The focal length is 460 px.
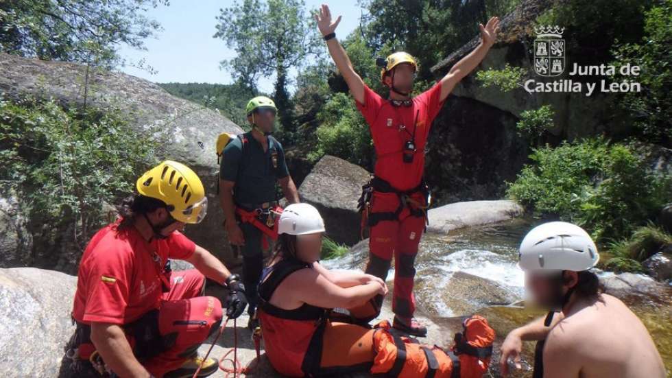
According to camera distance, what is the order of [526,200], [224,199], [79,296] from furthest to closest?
[526,200], [224,199], [79,296]

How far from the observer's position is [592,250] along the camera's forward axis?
6.94 feet

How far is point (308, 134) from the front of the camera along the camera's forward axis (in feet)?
95.4

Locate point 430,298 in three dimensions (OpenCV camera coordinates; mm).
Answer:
(1137, 1305, 5516)

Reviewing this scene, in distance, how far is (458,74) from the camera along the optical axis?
4.02m

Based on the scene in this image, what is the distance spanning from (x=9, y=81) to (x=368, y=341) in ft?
17.9

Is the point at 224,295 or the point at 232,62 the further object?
the point at 232,62

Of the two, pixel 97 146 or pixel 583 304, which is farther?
pixel 97 146

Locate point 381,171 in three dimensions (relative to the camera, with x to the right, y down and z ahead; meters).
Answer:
(0.38, -0.14, 3.88)

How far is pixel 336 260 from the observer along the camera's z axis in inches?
335

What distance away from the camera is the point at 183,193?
2740 millimetres

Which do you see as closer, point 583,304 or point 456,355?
point 583,304

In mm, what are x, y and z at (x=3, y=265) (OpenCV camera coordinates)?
(-3492, 805, 4832)

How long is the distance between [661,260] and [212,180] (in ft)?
20.4

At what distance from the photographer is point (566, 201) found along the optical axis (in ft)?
28.0

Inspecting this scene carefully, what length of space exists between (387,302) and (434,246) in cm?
314

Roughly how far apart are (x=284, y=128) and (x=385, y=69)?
27177 millimetres

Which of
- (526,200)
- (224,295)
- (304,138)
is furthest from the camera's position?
(304,138)

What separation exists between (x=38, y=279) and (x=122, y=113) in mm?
3093

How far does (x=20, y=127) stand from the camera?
5.16 m

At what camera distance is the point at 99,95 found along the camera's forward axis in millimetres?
6105

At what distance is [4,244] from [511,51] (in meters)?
13.6

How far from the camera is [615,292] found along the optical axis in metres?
5.62
